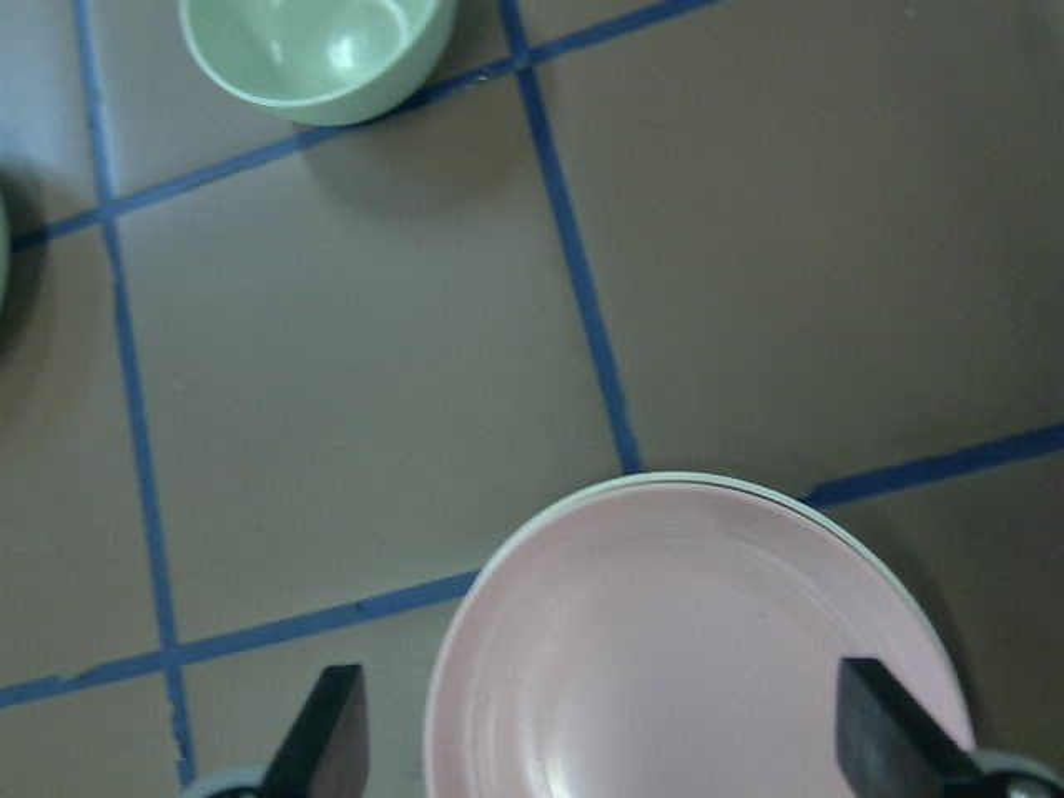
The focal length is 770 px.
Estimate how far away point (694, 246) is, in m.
0.353
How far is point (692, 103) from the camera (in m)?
0.365
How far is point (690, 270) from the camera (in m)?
0.352
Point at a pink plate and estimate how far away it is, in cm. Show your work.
Pixel: (649, 644)
Opposite edges: (448, 635), (935, 635)
Size in the image = 935 - 448 = 487 px
True size ≈ 18.6 cm
Depth = focal length * true size / size in the image = 770 * 18.6 / 487 = 29.4 cm
